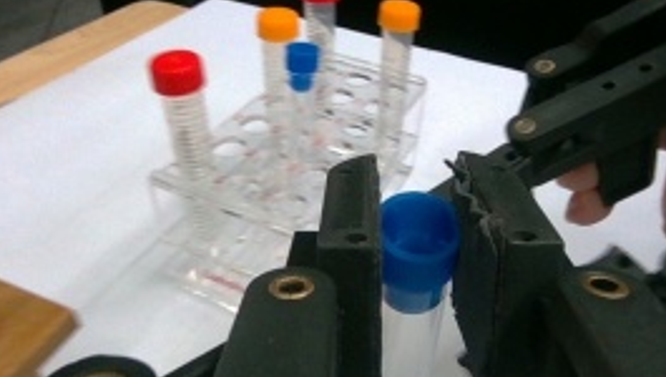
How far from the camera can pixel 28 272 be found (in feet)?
0.980

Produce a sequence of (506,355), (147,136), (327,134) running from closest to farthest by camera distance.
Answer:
(506,355), (327,134), (147,136)

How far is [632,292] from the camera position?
0.068 metres

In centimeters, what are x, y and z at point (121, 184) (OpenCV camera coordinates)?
(-13.4, -0.2, 35.7)

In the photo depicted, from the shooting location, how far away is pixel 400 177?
369mm

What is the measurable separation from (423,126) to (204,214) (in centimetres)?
21.6

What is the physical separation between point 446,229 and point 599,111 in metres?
0.067

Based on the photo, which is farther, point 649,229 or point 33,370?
point 649,229

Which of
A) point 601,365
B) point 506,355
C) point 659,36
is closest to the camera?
point 601,365

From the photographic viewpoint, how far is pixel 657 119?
0.146 m

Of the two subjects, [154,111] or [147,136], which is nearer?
[147,136]

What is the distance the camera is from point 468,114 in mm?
437

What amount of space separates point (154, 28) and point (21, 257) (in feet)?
0.989

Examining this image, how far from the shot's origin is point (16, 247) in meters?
0.312

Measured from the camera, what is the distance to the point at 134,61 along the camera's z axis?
486 millimetres

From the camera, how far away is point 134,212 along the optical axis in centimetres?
33.8

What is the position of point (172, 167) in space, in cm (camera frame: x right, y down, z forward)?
(-7.4, -1.0, 25.8)

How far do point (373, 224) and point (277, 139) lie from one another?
0.677 feet

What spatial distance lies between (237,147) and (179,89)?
65 mm

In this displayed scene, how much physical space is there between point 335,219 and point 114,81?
1.390ft

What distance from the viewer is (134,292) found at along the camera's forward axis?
290 mm

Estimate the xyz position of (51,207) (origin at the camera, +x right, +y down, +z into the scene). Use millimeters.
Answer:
(-169, 11, 338)
